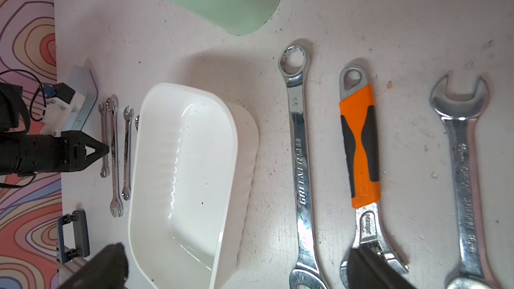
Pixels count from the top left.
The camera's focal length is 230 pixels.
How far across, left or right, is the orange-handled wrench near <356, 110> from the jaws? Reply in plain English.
Best guess: 4.0 in right.
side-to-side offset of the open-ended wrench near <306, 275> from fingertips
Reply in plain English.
2.6 in right to line up with the open-ended wrench near <306, 275>.
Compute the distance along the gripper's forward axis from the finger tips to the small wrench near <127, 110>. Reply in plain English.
Around 13.8 in forward.
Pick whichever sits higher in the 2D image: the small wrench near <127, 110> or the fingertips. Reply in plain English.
In the 2D image, the small wrench near <127, 110> appears higher than the fingertips.
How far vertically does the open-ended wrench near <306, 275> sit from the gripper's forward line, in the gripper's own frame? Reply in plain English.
6.1 in down relative to the gripper axis.
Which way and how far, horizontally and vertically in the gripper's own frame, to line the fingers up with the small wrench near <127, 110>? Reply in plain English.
To center the small wrench near <127, 110> on the tool axis, the gripper moves 9.0 in left and 3.3 in down.
